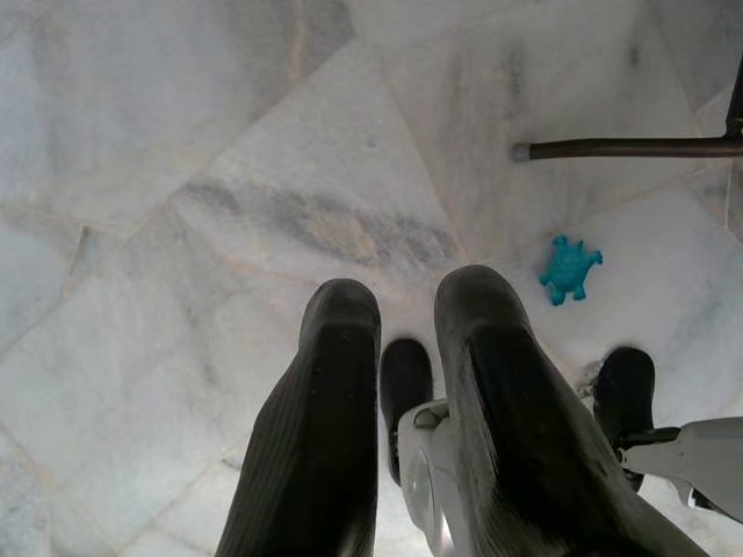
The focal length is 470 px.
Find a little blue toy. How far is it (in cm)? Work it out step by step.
Pixel: (568, 268)
Edge pixels: (557, 305), (581, 241)
Size in the image = sqrt((581 - 557)**2 + (305 - 241)**2) = 68 px
True size ~ 9.3 cm
Distance = focal length * true size / size in the image = 470 * 9.3 / 68 = 64.3 cm
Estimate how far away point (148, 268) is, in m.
0.664
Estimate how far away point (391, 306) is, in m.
0.656
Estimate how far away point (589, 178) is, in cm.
65.9
